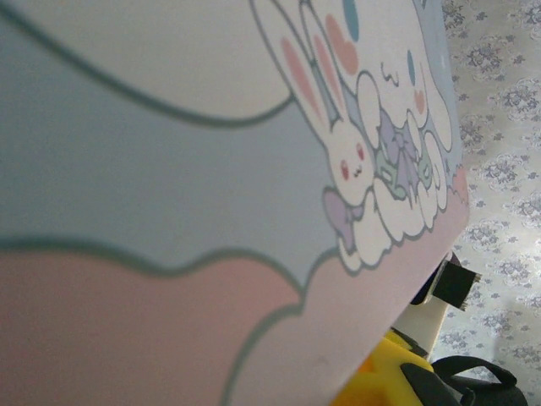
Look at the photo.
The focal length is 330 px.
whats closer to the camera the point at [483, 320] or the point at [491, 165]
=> The point at [491, 165]
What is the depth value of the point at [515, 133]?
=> 527 mm
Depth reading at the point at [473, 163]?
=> 556 mm
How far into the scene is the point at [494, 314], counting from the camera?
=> 626 mm
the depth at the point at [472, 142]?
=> 546 mm
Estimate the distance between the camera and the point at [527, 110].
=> 513 mm
